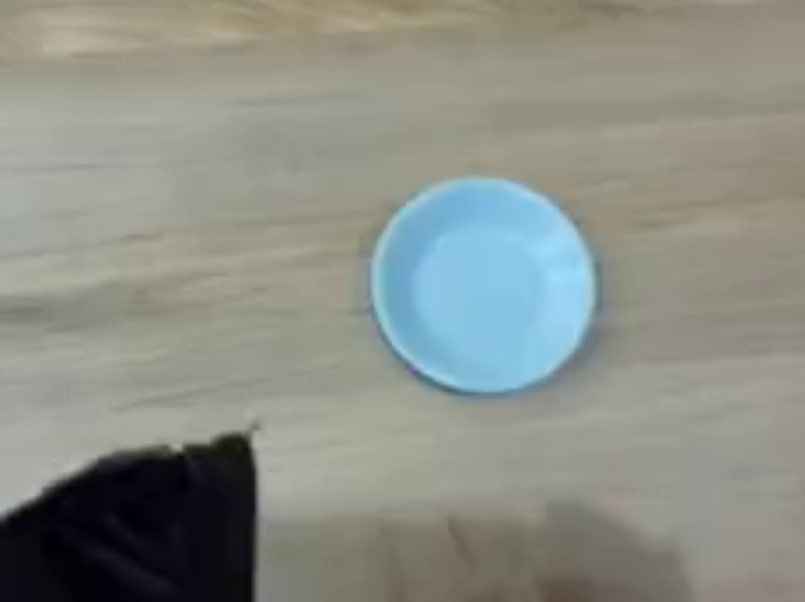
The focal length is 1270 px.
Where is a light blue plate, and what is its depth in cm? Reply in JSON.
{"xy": [481, 285], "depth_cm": 46.3}
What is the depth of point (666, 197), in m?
0.474
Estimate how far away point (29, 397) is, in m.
0.459
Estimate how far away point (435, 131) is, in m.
0.480
